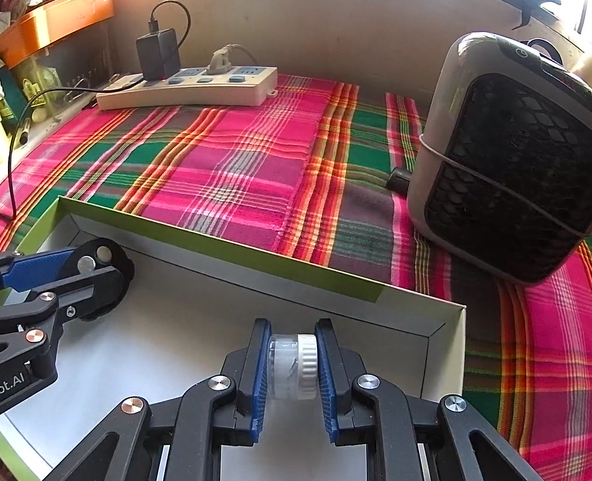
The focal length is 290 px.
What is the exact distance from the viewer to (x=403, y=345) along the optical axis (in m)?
0.125

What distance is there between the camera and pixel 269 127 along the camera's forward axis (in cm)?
25.2

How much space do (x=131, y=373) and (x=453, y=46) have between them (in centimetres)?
22.7

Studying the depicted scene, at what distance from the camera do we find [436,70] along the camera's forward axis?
1.035 feet

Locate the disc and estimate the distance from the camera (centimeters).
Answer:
(120, 259), 13.6 centimeters

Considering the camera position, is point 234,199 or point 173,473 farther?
point 234,199

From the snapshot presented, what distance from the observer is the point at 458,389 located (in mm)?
80

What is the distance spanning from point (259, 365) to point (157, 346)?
68mm

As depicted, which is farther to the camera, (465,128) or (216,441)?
(465,128)

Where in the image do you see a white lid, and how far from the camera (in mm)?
(292, 367), 95 mm

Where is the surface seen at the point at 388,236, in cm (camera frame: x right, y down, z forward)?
(5.7, -0.3, 17.2)

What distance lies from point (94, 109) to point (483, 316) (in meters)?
0.520

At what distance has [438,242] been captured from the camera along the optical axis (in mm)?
158

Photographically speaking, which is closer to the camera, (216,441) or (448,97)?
(216,441)

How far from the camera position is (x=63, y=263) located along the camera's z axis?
0.120 meters

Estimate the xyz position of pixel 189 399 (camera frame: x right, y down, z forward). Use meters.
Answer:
(-0.029, 0.042, 0.064)

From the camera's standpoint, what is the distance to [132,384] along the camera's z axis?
107 mm

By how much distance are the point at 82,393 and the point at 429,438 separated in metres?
0.154

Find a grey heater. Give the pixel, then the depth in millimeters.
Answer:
(515, 158), 101 millimeters

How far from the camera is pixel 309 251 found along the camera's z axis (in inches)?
6.40
